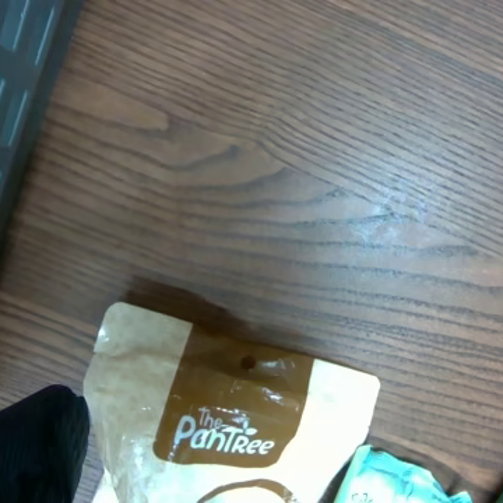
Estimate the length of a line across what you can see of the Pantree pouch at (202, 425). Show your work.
Actual size: about 14.4 cm
Edge pixels: (84, 391), (343, 466)
Size in the image = sqrt((343 - 84)^2 + (466 - 391)^2) = 270 px
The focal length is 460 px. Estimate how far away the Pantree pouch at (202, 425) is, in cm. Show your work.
Distance from the camera = focal length * actual size / size in the image = 460 * 14.4 / 270 = 24.5 cm
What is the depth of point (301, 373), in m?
0.24
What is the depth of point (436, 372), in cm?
26.6
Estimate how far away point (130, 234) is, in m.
0.25
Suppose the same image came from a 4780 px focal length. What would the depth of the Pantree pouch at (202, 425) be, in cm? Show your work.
Distance from the camera = focal length * actual size / size in the image = 4780 * 14.4 / 270 = 254.9 cm
